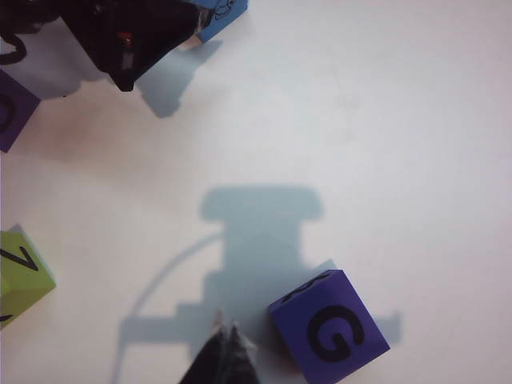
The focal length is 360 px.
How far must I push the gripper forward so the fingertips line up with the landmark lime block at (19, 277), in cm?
10.6 centimetres.
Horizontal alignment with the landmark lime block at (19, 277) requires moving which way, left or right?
Left.
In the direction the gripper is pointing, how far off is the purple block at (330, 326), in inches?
3.0 inches.
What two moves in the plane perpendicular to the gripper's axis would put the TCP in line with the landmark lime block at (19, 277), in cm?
14.9 centimetres left, then 8.9 centimetres down.
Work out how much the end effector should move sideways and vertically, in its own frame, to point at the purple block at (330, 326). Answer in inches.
1.9 inches right, then 3.7 inches down.
